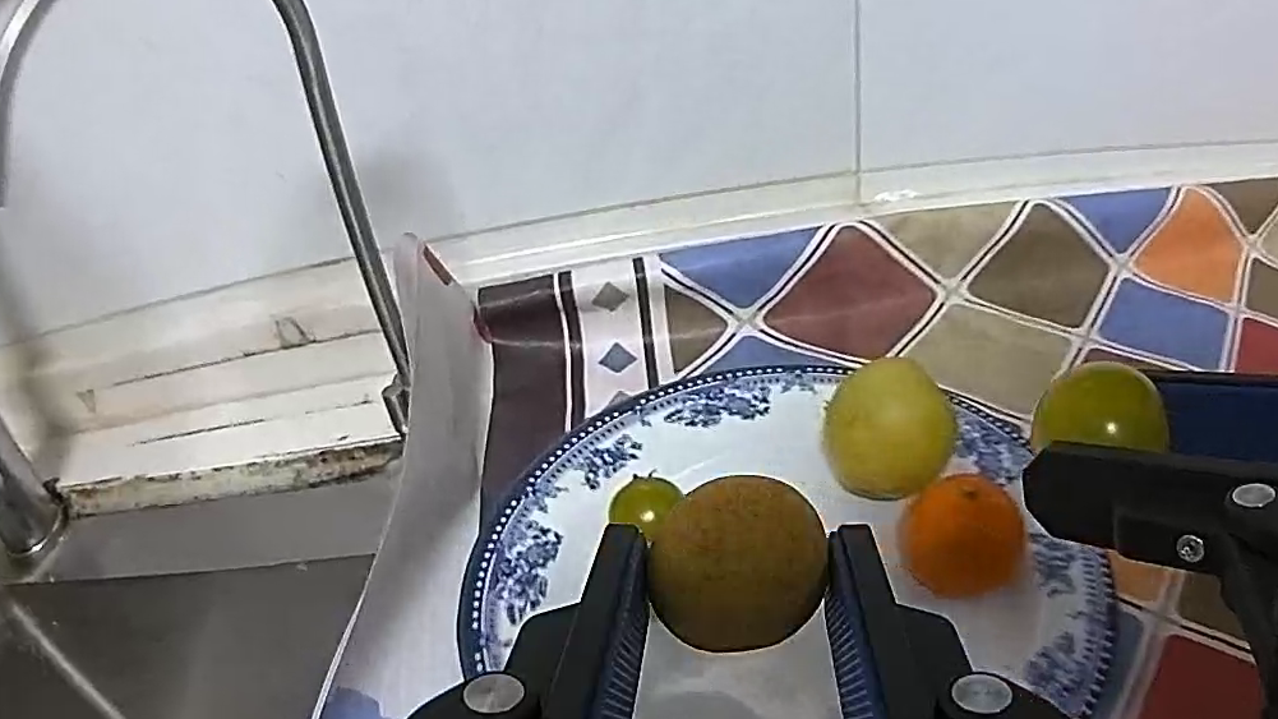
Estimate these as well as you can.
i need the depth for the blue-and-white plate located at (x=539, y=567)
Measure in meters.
0.263 meters.
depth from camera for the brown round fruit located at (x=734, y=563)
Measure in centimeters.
10.6 centimeters.
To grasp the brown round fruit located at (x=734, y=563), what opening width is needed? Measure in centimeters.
2.6 centimeters.
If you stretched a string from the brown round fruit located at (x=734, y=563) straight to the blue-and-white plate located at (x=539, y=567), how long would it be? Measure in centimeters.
17.8 centimeters.
